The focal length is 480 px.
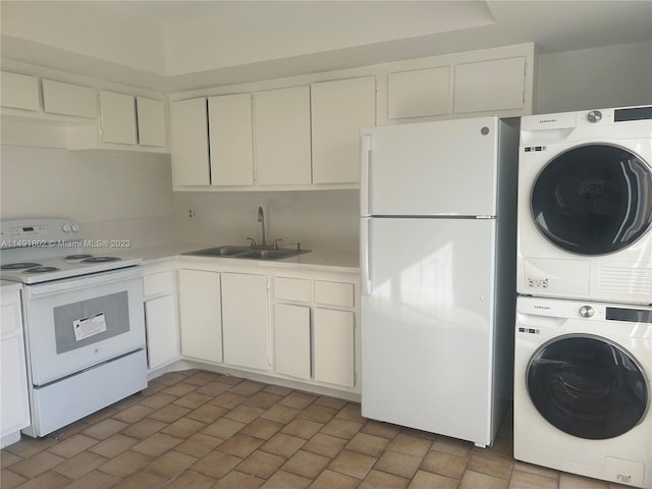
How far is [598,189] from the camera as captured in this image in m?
2.13

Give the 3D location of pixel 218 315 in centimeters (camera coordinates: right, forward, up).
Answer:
(-78, 347, -51)

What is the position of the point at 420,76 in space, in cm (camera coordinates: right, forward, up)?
(58, 292, 102)

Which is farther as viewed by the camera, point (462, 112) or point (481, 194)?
point (462, 112)

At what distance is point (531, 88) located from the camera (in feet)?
8.75

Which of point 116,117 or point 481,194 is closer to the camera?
point 481,194

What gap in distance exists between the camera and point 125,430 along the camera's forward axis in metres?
2.81

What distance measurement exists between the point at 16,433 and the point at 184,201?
7.41 ft

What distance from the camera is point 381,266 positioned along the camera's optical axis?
2633 millimetres

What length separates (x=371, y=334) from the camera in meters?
2.71

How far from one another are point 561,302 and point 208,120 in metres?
2.77

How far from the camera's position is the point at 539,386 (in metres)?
2.29

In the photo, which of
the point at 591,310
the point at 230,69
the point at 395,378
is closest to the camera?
the point at 591,310

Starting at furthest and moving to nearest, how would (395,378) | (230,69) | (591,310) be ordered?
1. (230,69)
2. (395,378)
3. (591,310)

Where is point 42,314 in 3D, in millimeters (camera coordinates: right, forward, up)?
(-1569, 2646, -386)

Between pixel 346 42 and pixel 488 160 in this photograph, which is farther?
pixel 346 42

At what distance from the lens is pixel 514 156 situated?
107 inches

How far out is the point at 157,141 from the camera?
3.79 m

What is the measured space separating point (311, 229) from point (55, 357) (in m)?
1.92

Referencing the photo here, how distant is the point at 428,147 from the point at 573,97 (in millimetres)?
1138

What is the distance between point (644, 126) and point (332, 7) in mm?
1716

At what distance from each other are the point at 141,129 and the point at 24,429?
2154mm

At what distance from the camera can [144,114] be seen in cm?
366
